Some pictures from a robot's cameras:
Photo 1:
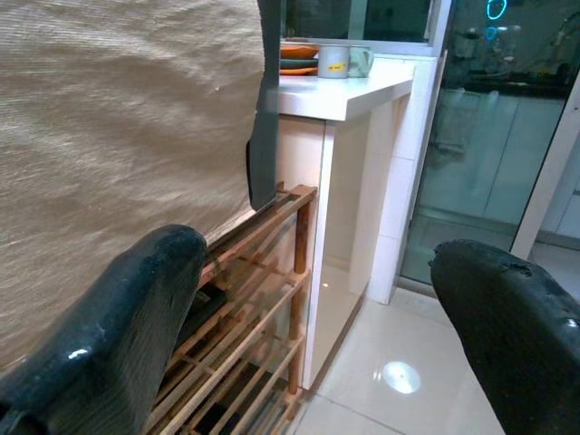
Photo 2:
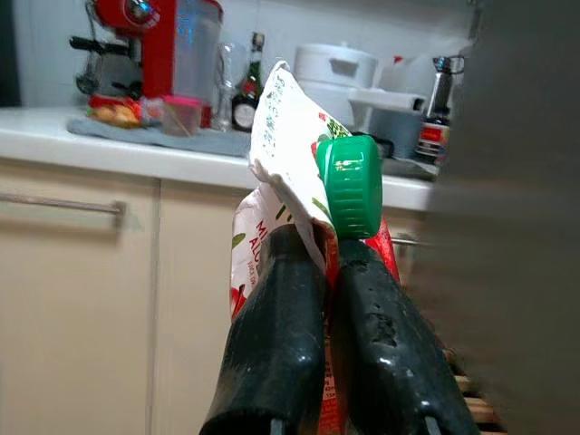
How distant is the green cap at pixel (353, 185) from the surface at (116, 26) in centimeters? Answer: Roughly 85.3 centimeters.
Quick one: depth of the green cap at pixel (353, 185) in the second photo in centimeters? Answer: I'd say 8.4 centimeters.
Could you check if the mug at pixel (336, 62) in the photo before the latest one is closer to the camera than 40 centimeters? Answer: No.
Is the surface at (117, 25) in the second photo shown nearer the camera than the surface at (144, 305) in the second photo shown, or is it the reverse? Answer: The surface at (144, 305) in the second photo shown is closer.
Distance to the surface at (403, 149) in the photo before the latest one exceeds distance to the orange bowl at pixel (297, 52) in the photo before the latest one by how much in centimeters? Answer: Around 14.7 centimeters deeper.
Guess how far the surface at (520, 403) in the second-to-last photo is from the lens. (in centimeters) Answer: Estimated at 6.9 centimeters.
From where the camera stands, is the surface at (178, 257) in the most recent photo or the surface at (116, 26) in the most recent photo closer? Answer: The surface at (178, 257) in the most recent photo is closer.
